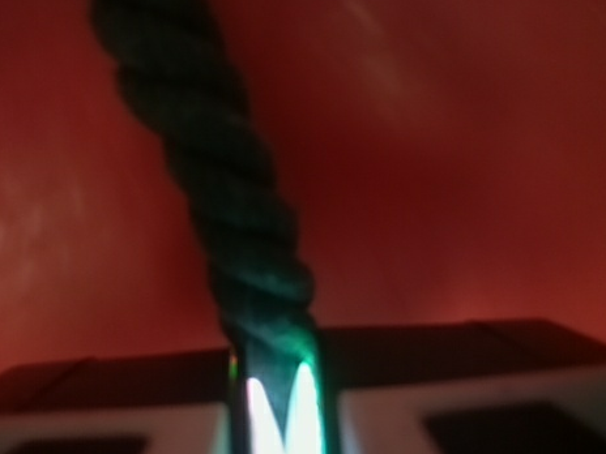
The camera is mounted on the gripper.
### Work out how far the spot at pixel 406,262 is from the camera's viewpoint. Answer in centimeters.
8.6 cm

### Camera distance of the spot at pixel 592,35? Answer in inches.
2.9 in

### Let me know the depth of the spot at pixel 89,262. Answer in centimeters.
8.0 cm

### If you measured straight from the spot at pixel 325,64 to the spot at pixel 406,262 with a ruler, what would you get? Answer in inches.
1.6 in

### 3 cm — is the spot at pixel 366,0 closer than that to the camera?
no

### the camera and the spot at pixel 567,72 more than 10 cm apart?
no

